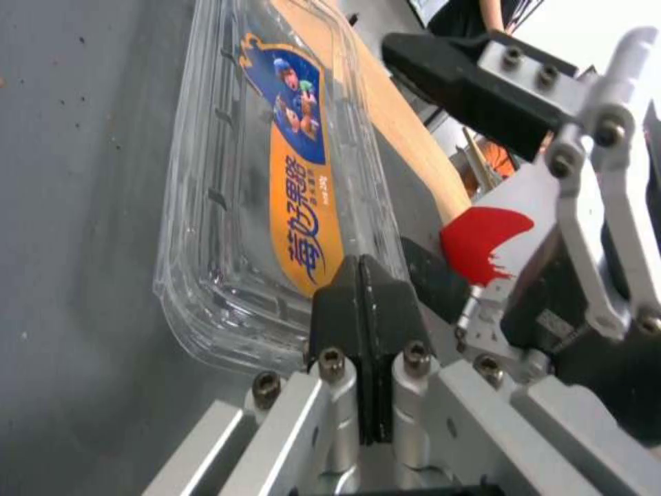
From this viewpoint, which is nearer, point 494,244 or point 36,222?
point 36,222

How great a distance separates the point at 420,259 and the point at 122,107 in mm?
158

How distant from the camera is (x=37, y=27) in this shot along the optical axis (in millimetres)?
124

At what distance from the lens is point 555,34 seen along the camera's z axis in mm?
2587

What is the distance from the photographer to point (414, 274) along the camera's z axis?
0.20 meters

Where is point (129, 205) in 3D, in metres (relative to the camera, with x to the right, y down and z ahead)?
(-0.073, -0.013, 0.122)

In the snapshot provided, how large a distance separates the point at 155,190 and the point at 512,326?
0.521 feet

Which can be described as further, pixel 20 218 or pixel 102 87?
pixel 102 87

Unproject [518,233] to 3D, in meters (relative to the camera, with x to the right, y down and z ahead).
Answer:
(0.198, -0.015, 0.352)

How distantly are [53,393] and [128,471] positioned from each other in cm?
2.4

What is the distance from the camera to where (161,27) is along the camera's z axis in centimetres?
17.8

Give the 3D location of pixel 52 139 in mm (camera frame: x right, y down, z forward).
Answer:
(-92, -28, 110)

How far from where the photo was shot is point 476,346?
165 millimetres

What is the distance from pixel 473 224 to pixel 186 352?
1.163ft

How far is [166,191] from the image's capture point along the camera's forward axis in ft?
0.45

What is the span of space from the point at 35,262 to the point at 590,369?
0.639 feet

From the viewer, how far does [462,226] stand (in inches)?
15.86

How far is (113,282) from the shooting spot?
107 millimetres

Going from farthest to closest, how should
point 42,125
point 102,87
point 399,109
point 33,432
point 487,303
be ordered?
point 399,109 → point 487,303 → point 102,87 → point 42,125 → point 33,432

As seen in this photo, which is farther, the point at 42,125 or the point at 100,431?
the point at 42,125

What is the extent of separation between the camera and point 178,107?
0.16 metres

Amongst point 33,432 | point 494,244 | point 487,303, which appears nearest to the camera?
point 33,432

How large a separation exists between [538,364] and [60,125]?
19.6 centimetres
